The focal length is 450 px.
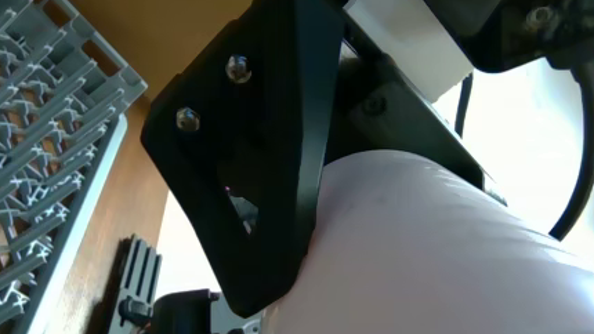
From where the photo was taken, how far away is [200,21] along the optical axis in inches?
29.75

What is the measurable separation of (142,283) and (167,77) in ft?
1.318

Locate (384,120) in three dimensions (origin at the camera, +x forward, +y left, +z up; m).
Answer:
(0.152, -0.029, 0.015)

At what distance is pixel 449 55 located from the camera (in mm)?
163

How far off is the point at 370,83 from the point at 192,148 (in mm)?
61

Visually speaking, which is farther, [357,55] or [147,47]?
[147,47]

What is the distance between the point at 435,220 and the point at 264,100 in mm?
54

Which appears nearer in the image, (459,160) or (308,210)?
(308,210)

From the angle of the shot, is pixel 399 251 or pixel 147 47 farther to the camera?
pixel 147 47

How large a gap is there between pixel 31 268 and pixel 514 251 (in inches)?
18.03

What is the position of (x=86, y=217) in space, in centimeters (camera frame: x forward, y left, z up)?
(53.0, 25.9, -6.2)

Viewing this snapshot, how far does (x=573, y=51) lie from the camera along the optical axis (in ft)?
0.466

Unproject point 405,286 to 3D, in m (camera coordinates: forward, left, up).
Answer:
(0.064, -0.015, -0.017)

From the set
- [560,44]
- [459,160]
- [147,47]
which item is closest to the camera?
[560,44]

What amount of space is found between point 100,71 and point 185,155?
0.601m

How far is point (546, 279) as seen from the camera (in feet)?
0.192

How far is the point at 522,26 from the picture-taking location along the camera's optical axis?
14.1cm

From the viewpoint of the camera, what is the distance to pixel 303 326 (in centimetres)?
7.0

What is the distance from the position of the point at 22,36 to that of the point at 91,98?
12.2 centimetres

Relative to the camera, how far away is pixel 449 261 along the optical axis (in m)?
0.065

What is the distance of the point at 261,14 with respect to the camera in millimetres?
118

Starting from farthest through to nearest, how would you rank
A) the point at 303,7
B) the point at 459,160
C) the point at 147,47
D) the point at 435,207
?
the point at 147,47 → the point at 459,160 → the point at 303,7 → the point at 435,207

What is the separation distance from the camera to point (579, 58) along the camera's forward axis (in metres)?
0.143
